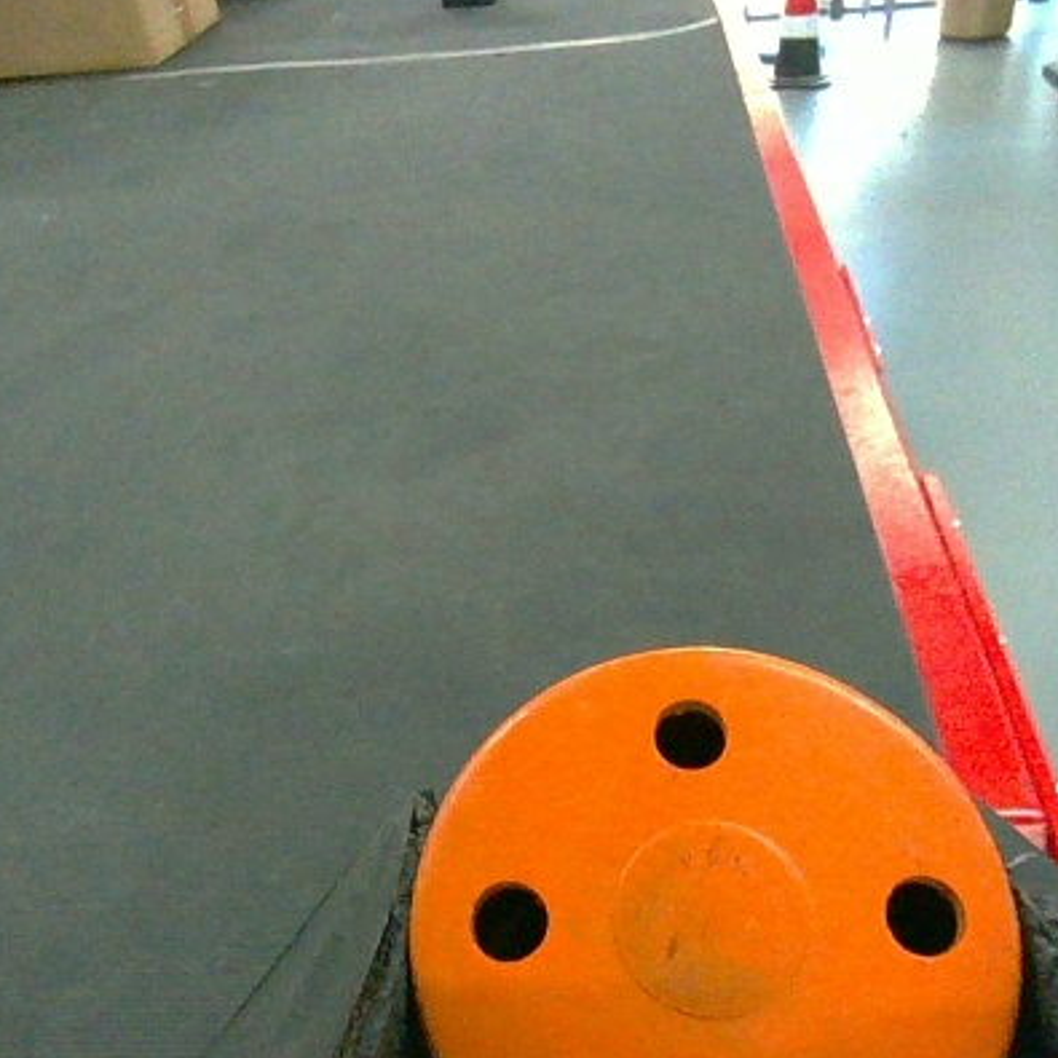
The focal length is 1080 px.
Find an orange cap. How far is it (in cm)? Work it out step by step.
Pixel: (719, 933)
Edges: (435, 1044), (997, 856)
Apparent span = √((997 − 435)² + (1044 − 856)²) = 593 px
True span ≈ 4.3 cm
Depth = focal length × true span / apparent span = 1080 × 4.3 / 593 = 7.8 cm
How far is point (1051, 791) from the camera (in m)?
0.370
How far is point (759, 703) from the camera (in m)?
0.081
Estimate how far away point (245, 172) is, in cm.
101.9
